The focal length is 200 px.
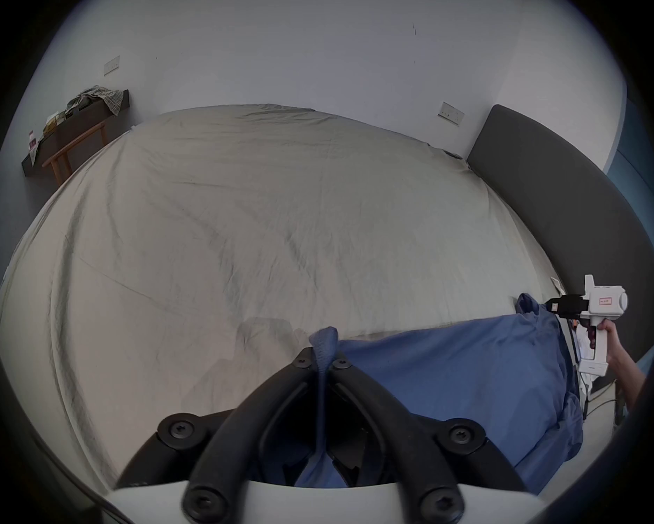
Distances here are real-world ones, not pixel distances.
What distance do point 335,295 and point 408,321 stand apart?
90 millimetres

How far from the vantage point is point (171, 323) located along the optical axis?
0.152 metres

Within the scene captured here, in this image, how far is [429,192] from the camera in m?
0.456

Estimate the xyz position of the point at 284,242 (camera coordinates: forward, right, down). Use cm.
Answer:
(24.6, -5.4, -2.5)

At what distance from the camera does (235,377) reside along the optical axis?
5.57 inches

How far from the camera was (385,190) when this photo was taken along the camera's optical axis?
39.2 centimetres

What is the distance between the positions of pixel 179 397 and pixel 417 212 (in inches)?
17.82

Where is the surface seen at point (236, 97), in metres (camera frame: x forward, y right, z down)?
(0.750, -0.484, -0.884)

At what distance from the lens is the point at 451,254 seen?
309mm

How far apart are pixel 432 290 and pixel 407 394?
144 millimetres

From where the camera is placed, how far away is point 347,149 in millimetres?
516

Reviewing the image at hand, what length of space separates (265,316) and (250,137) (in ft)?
1.677

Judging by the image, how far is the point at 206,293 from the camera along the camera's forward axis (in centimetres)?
18.1

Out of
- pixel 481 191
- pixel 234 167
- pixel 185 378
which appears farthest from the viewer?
pixel 481 191

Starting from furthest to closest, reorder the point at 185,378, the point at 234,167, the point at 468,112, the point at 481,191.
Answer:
the point at 468,112, the point at 481,191, the point at 234,167, the point at 185,378

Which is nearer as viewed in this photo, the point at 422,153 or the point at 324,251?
the point at 324,251

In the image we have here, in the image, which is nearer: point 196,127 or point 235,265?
point 235,265

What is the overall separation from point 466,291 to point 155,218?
1.618 feet

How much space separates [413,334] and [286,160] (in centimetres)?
40.4

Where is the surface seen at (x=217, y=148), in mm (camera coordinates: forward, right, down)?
(391, -269, -279)

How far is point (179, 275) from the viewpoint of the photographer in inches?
7.23

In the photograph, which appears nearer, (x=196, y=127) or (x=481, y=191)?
(x=196, y=127)

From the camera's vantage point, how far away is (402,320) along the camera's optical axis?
21.0cm
